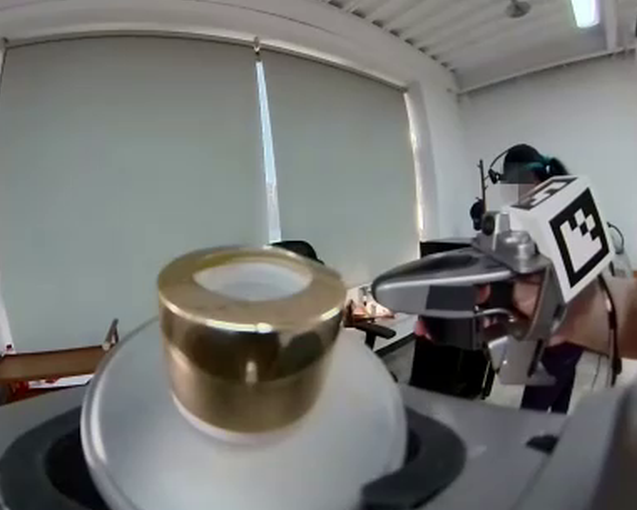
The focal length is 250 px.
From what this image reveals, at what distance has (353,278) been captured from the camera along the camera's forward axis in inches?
91.93

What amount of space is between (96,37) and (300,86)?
5.224ft

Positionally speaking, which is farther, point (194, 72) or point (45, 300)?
point (194, 72)

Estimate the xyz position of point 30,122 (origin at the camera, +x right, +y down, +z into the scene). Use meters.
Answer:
(-1.615, -0.831, 0.755)

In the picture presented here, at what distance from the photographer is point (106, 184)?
1101mm

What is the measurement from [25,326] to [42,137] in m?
1.189

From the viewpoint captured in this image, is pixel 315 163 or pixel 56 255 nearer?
pixel 56 255

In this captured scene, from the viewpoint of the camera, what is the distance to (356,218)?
231.5cm

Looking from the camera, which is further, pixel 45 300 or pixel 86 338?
pixel 86 338

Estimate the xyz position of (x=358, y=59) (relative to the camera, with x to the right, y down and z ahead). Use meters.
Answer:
(0.494, -1.865, 2.172)

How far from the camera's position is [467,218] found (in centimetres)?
323.1

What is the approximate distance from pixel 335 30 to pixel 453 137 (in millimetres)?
1991

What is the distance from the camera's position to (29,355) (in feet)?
2.341

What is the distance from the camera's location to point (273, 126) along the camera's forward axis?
1.764 metres

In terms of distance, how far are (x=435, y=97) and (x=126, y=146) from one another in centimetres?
332.9

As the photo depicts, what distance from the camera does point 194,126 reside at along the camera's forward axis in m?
1.411

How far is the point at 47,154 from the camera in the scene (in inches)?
33.66
